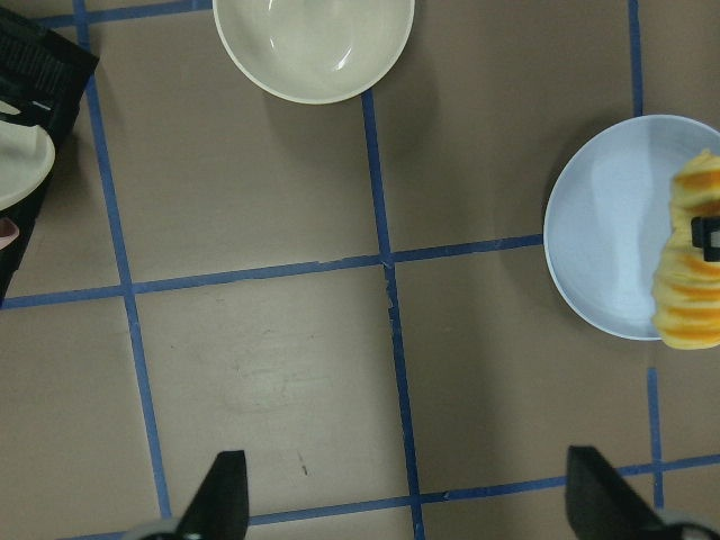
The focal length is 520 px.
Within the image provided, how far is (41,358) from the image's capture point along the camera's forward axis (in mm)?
483

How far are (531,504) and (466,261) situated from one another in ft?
0.821

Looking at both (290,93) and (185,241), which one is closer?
(290,93)

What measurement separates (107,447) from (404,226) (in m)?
0.350

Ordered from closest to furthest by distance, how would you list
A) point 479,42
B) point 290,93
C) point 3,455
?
1. point 290,93
2. point 479,42
3. point 3,455

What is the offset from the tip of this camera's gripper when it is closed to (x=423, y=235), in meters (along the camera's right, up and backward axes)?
(0.043, 0.091, -0.320)

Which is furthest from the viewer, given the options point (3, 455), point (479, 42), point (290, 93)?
point (3, 455)

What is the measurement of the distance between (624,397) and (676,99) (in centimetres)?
28.2

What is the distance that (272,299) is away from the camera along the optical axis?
0.483 m

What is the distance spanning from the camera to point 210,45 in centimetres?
45.6

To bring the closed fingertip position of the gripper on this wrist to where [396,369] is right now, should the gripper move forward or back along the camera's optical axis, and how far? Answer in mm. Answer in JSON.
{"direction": "forward", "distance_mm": 334}

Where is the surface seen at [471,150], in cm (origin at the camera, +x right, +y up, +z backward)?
(9.9, 11.1, -47.3)

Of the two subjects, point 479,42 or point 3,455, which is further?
point 3,455

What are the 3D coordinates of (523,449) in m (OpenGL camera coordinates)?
(0.156, -0.172, -0.506)

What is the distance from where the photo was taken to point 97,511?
501 mm

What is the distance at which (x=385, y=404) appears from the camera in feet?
1.631

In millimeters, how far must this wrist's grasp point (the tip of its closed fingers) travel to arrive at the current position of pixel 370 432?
353

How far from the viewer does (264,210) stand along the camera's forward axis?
0.474 metres

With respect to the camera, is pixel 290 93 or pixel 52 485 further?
pixel 52 485

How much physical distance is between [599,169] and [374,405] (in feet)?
0.990

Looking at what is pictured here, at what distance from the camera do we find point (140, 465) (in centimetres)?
49.7

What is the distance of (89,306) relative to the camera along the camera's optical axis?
47.9 centimetres

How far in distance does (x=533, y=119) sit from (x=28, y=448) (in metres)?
0.562

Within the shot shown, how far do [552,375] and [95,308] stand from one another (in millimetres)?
433

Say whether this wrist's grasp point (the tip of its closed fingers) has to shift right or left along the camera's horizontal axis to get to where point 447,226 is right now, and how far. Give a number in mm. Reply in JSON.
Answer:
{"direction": "right", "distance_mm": 65}

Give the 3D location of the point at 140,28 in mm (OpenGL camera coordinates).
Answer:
(-194, 212, -453)

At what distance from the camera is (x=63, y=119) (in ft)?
1.460
